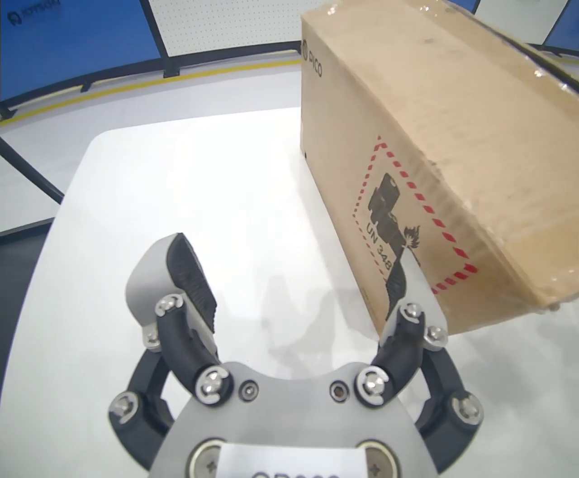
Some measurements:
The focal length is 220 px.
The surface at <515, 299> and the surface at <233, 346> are 0.215 metres apart.
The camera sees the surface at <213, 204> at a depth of 0.297 metres.
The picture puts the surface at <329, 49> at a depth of 0.163 metres.
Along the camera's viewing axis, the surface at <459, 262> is 0.102 metres out.
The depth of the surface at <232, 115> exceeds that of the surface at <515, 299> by 0.318 metres.
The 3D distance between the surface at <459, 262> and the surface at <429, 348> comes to 0.047 metres.
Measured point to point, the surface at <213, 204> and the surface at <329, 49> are 0.218 metres apart.
